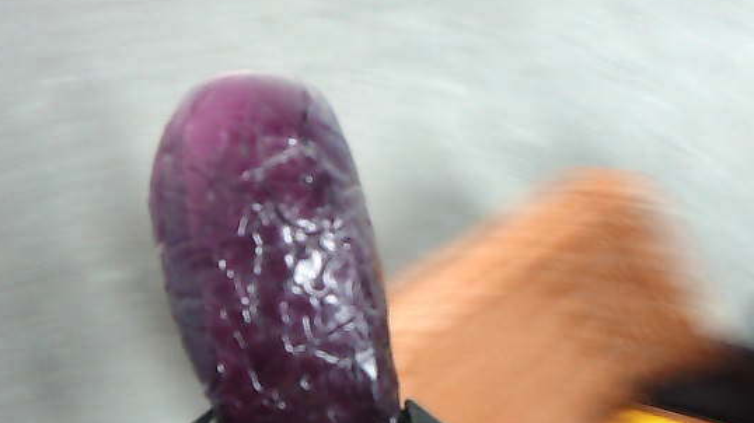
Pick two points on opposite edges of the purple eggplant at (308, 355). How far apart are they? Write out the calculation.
True size ~ 3.4 cm
Opposite edges: (201, 378), (389, 339)
Size in the image = sqrt((389 - 201)**2 + (378 - 339)**2) = 192 px
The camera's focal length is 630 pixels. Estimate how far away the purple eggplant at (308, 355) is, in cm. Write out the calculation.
Depth = focal length * true size / size in the image = 630 * 3.4 / 192 = 11.2 cm
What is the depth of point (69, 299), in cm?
39.2
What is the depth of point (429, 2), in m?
0.592
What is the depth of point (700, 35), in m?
0.684
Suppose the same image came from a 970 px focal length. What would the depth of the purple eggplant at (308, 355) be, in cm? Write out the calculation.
Depth = focal length * true size / size in the image = 970 * 3.4 / 192 = 17.2 cm
